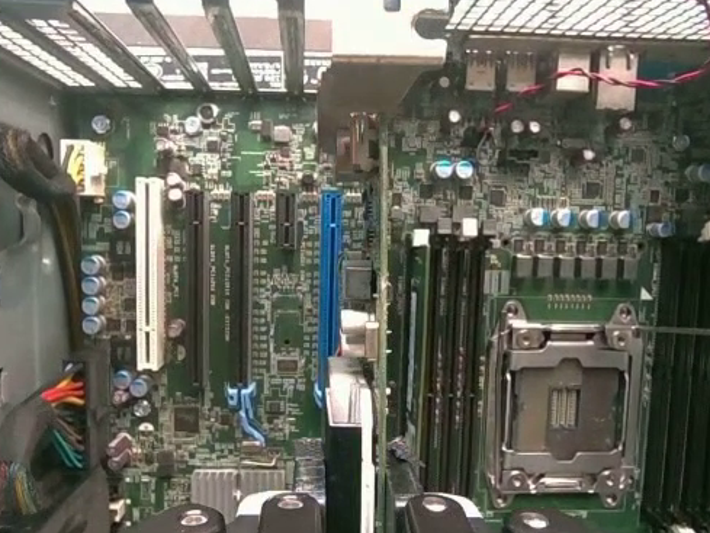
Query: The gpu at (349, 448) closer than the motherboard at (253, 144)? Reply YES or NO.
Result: YES
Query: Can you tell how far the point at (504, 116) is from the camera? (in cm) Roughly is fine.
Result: 27 centimeters
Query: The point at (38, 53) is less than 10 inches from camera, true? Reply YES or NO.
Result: YES
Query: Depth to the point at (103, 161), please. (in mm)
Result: 253 millimeters
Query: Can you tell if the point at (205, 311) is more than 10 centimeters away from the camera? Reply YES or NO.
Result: YES
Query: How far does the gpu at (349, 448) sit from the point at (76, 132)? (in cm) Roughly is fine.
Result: 21 centimeters
